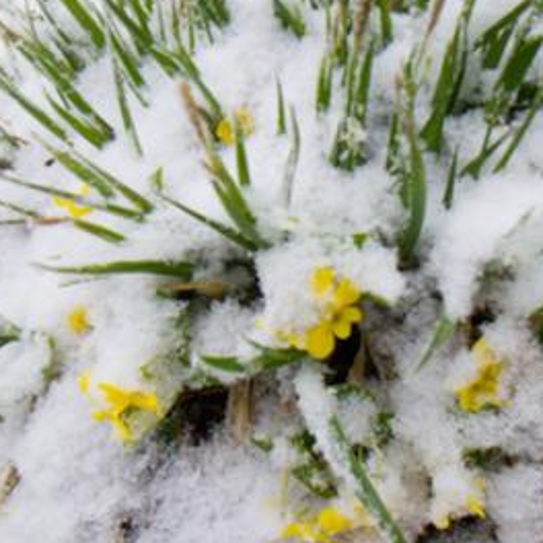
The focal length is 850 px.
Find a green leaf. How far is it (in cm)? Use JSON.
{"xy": [377, 504], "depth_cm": 34.6}
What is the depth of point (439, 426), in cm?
39.0
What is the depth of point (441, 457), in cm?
38.1
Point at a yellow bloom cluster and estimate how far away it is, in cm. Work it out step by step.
Position in the image: (332, 313)
Edge pixels: (313, 356), (340, 276)
Apparent span = sqrt((340 - 313)**2 + (356 - 276)**2) = 84 px
True span ~ 3.7 cm
Distance = focal length * true span / apparent span = 850 * 3.7 / 84 = 37.4 cm
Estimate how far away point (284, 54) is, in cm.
48.8
